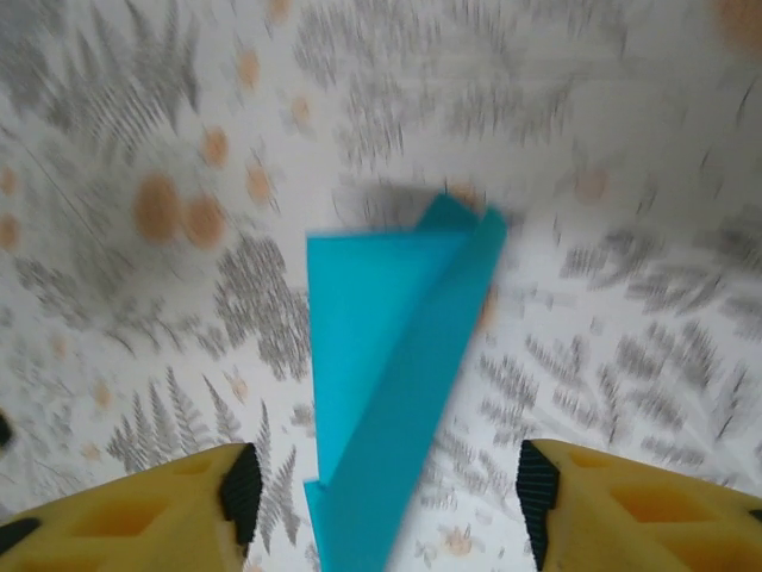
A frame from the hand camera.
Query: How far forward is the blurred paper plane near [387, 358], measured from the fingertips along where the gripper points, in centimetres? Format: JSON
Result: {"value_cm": 7.7}
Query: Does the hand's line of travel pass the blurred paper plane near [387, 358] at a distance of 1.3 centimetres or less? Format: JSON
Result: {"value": false}
